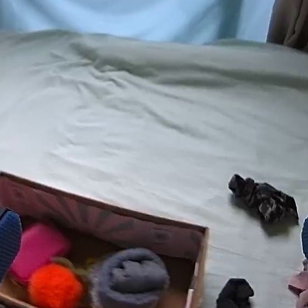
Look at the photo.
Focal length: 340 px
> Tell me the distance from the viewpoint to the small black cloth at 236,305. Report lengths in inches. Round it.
Depth: 17 in.
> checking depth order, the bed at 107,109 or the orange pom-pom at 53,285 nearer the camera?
The orange pom-pom is in front.
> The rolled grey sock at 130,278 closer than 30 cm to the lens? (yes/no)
No.
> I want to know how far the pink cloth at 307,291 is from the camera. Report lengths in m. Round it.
Approximately 0.44 m.
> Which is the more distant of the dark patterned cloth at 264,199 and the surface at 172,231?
The dark patterned cloth at 264,199 lies farther out.
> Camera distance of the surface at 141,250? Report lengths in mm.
433 mm from the camera.
